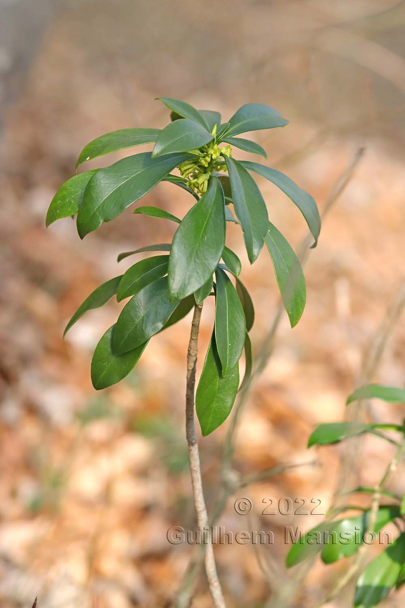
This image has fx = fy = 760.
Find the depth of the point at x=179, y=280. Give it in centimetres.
approximately 49.6 centimetres
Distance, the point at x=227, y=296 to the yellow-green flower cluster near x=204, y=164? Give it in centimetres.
approximately 9.9 centimetres
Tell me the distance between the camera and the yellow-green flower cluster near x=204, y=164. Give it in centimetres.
approximately 55.7 centimetres
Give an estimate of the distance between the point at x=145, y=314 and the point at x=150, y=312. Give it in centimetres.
approximately 0.4 centimetres
